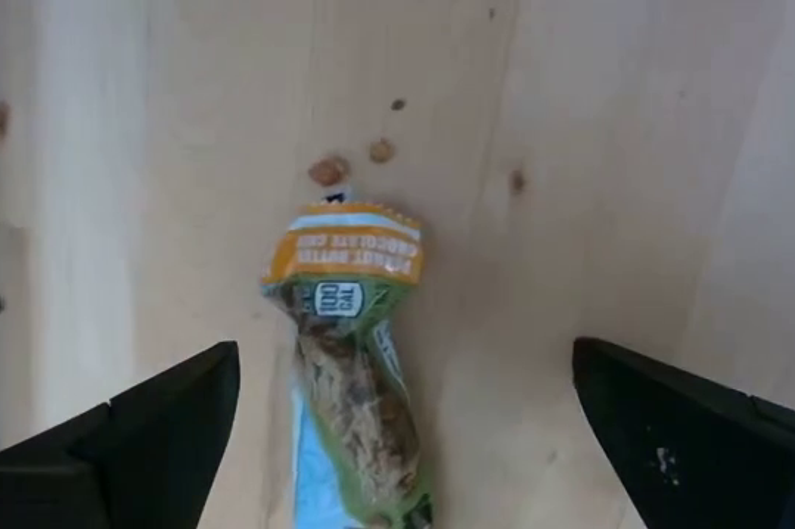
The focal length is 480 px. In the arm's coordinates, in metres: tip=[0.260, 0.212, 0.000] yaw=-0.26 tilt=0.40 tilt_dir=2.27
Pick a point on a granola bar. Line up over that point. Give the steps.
Granola bar: pixel (350, 367)
Going straight down, the gripper lands at: (406, 352)
Error right in the image ≈ -0.011 m
Error up in the image ≈ -0.002 m
Image right, in the arm's axes = (cos(yaw), sin(yaw)) = (cos(-0.26), sin(-0.26)) = (0.966, -0.257)
Image up, in the arm's axes = (-sin(yaw), cos(yaw)) = (0.257, 0.966)
Move = error right × image right + error up × image up = -0.011 × (0.966, -0.257) + (-0.002) × (0.257, 0.966) = (-0.011, 0.001) m
Goal = tip + move = (0.260, 0.212) + (-0.011, 0.001) = (0.249, 0.213) m
Distance to move = √((-0.011)² + 0.001²) = 0.011 m
Lined up before the move (within 0.02 m)? 0.011 < 0.02, so yes
